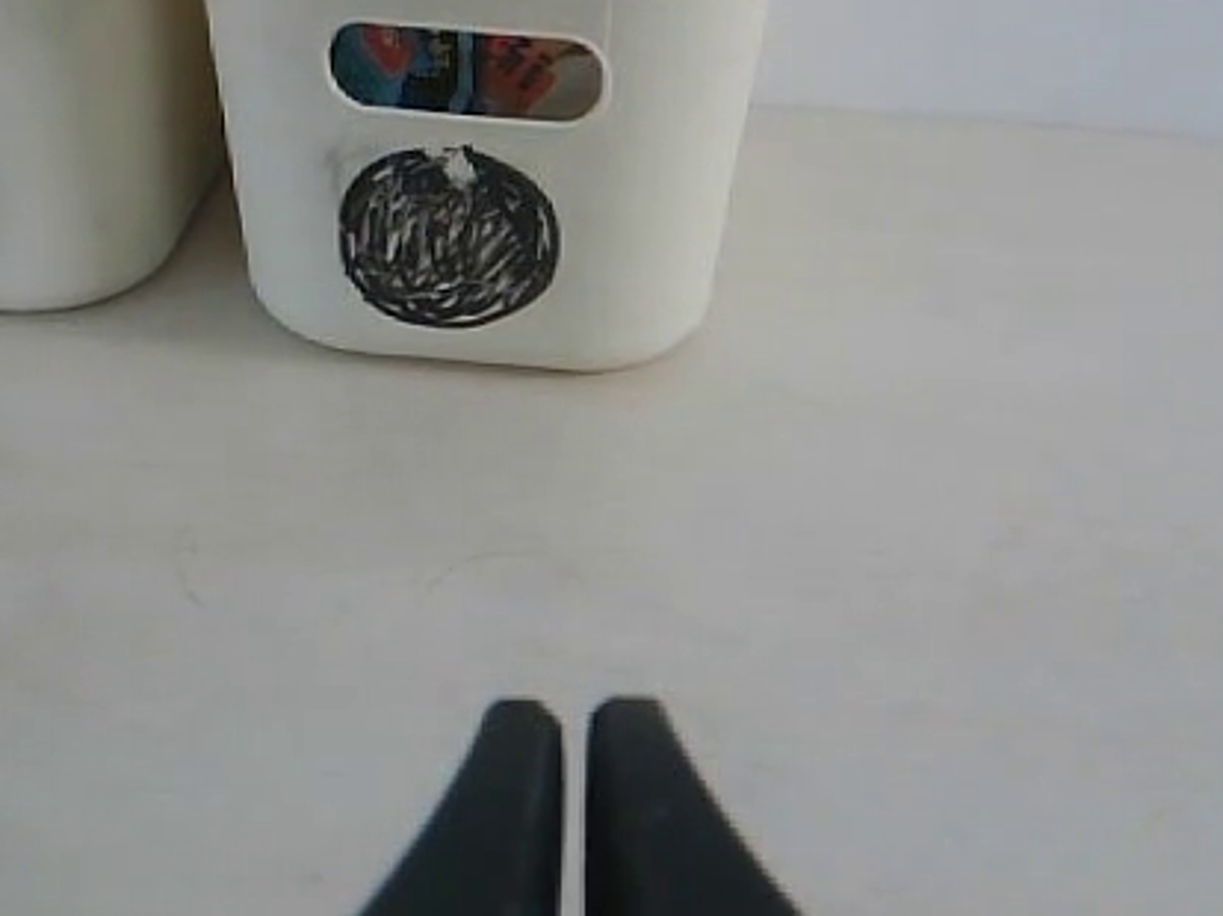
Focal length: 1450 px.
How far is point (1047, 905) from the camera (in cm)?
32.1
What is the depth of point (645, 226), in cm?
44.0
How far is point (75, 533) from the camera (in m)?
0.40
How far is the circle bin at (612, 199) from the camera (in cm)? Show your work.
True size ≈ 15.7 cm
Edge pixels: (220, 66), (754, 66)
Apparent size = 754 − 220 = 534 px
Depth = focal length × true size ÷ apparent size = 1450 × 15.7 ÷ 534 = 42.6 cm
